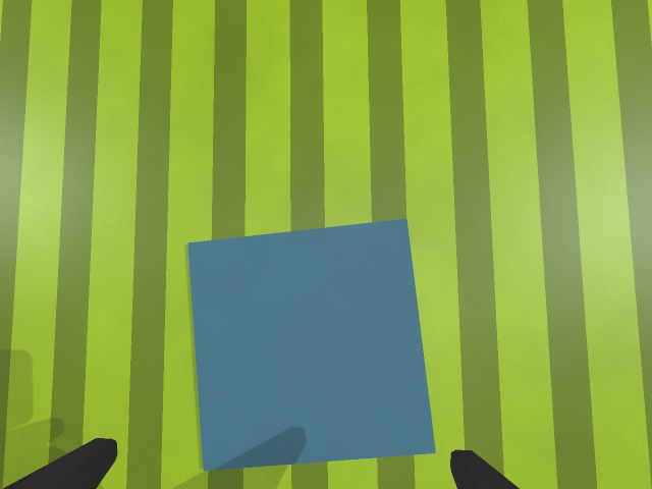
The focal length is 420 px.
What is the distance between the camera and the tile near 309,347 in centimeters? Roughly is fine. Answer in a sentence. -> The tile near 309,347 is at a depth of 15 cm.
depth from camera for the surface at 342,476
Answer in centimeters. Roughly is fine. Answer in a sentence. -> The picture puts the surface at 342,476 at a depth of 15 cm.
What's the distance to the surface at 451,163 from the camera position in centimeters? Roughly is fine. Answer in a sentence. -> The surface at 451,163 has a depth from the camera of 16 cm.
How far is the surface at 384,158 located from the tile near 309,347 in centimeters? Roughly is fine. Answer in a sentence. -> The tile near 309,347 lies at a distance from the surface at 384,158 of about 8 cm.
Need depth of the surface at 67,291 from the camera. Answer in centimeters. Roughly is fine. Answer in a sentence. -> The distance between the lens and the surface at 67,291 is 17 cm.
Distance of the surface at 388,82 relative to the surface at 67,291 in centimeters? Roughly is fine. Answer in a sentence. -> The vector from the surface at 67,291 to the surface at 388,82 has a length of 15 cm.
